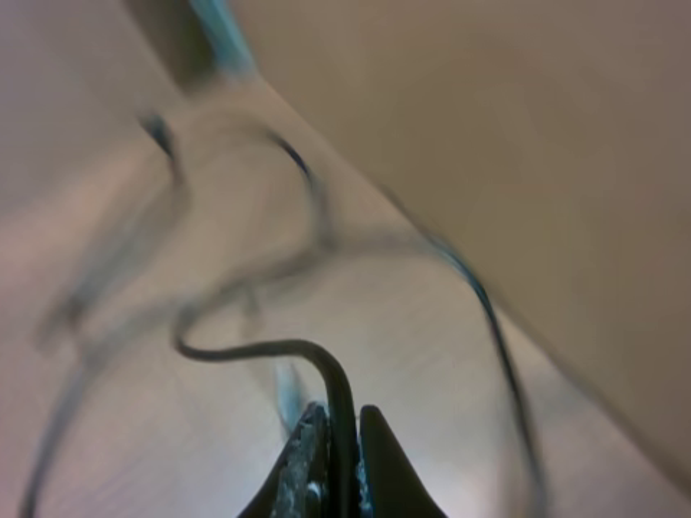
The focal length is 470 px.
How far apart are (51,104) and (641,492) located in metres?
0.473

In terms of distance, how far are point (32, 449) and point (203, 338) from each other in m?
0.127

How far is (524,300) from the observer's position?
24.2cm

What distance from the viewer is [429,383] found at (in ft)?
0.872

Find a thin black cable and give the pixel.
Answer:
[251,347]

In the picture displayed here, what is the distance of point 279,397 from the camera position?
0.921 ft

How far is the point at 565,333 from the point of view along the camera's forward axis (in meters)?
0.228

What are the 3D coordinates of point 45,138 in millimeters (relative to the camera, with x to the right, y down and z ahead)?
(-251, -101, 392)

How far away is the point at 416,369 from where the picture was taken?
0.271 metres

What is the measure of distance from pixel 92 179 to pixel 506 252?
362 mm

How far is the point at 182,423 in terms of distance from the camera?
0.939ft

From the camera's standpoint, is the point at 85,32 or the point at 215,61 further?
the point at 215,61

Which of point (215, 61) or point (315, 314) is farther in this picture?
point (215, 61)

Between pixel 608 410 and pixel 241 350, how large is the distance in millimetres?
213

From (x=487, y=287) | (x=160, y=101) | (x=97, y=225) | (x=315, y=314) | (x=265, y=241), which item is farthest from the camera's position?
(x=160, y=101)

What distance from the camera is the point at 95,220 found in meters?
0.389

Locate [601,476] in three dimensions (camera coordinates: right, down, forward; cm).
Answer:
(12.5, 10.7, 22.5)

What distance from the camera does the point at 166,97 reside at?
0.430 meters
